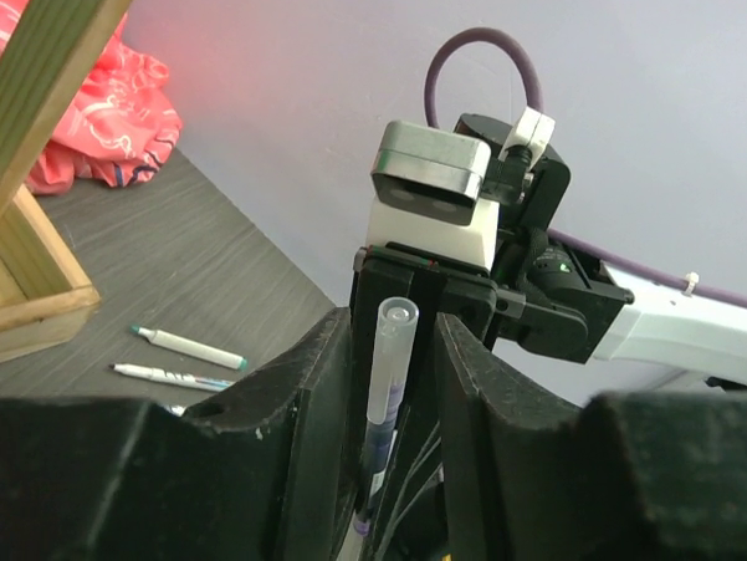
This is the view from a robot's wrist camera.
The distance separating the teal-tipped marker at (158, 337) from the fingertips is 346 mm.
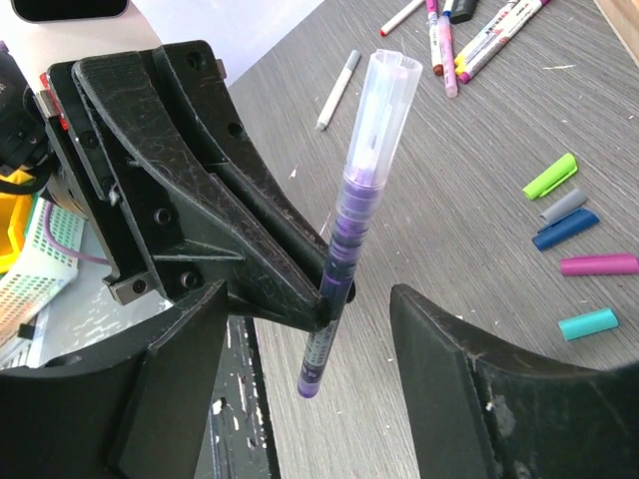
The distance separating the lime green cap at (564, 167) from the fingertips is 248 mm.
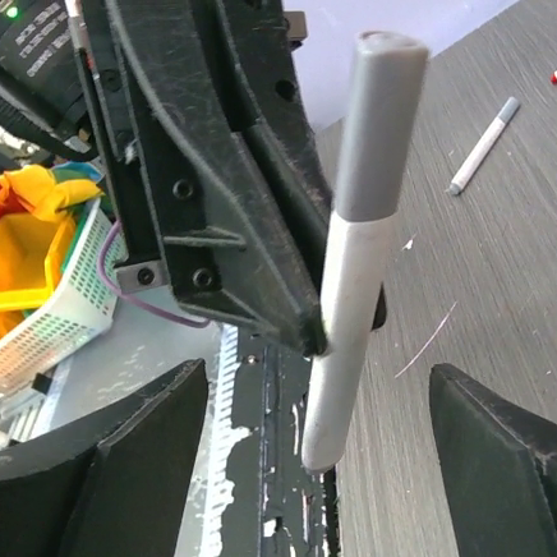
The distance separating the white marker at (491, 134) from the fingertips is 430 mm.
